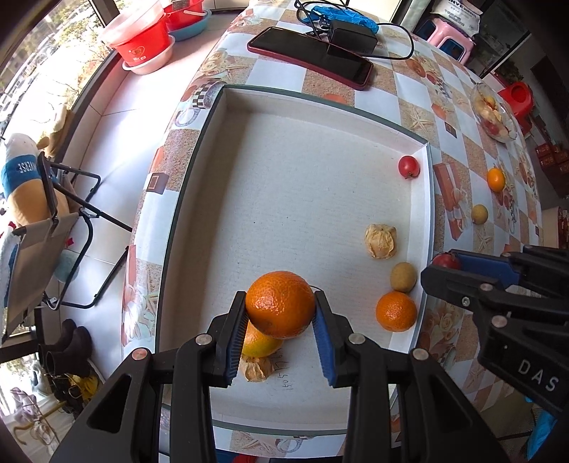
How wide does the hand have to open to take the orange located at (279,301)? Use centimetres. No need to be exact.
3 cm.
What distance separates the tan fruit located at (404,274) from the camera? Use centimetres. No need to be exact.
16 cm.
